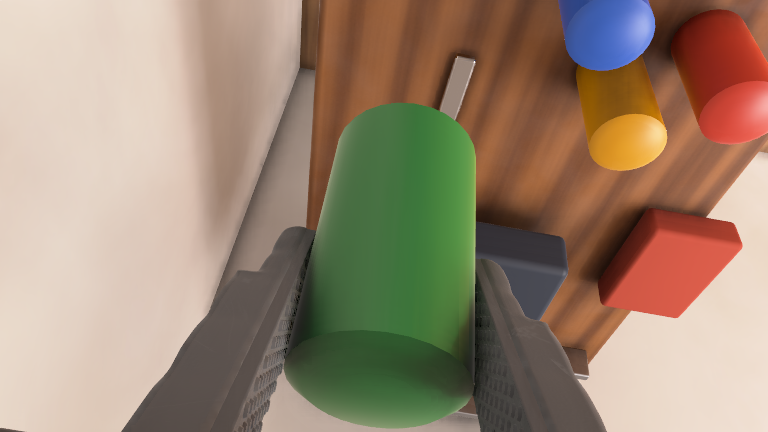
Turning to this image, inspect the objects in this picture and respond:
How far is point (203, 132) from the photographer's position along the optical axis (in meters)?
0.772

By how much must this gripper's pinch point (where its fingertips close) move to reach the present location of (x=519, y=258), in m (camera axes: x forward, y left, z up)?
(0.358, -0.126, -0.019)

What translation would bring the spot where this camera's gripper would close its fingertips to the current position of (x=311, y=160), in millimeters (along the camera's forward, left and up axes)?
(393, 74, 76)

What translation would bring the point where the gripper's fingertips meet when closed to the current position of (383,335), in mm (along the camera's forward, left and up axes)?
(-63, 1, -8)

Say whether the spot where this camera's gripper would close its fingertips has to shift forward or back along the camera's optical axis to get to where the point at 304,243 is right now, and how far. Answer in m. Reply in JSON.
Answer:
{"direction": "back", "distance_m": 0.019}

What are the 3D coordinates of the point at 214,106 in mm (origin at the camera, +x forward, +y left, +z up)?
(800, 226, 146)

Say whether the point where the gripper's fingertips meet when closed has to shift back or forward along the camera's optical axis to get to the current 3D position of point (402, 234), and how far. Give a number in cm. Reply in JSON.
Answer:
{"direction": "back", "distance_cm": 4.1}

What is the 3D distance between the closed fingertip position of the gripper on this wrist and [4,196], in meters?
0.298

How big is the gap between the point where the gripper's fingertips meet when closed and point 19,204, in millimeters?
310

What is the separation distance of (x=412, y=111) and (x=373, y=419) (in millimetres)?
99

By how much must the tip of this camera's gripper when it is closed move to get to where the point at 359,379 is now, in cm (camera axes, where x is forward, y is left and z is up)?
(-5.2, 0.8, -2.2)

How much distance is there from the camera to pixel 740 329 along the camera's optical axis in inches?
43.10

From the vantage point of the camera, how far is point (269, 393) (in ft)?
0.455

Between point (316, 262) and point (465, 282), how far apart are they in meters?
0.043

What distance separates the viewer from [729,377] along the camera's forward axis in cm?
102.2

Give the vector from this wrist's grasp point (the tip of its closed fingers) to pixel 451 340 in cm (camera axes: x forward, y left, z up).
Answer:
(-5.6, -1.6, -1.1)

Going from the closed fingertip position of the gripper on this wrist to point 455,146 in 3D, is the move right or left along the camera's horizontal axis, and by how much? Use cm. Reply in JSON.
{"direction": "right", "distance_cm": 2.3}

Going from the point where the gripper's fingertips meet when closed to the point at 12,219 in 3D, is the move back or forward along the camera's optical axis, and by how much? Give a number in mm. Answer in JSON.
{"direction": "forward", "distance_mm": 185}

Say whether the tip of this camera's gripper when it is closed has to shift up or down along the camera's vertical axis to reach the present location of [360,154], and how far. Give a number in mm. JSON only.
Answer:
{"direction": "up", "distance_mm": 40}
